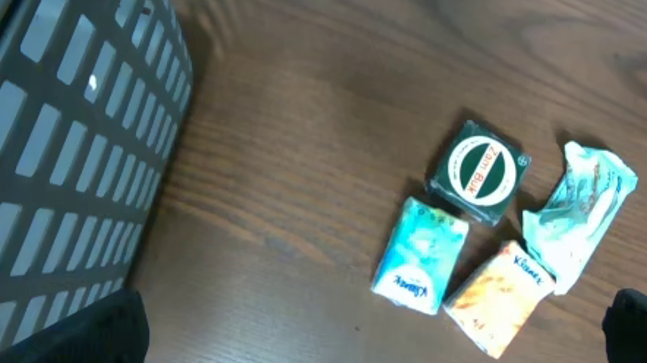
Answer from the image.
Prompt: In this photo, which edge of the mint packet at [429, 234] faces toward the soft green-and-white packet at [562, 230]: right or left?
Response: Right.

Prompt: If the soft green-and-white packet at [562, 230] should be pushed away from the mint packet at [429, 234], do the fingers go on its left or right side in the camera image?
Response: Left.

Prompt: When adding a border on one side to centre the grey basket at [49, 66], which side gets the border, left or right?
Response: Left.

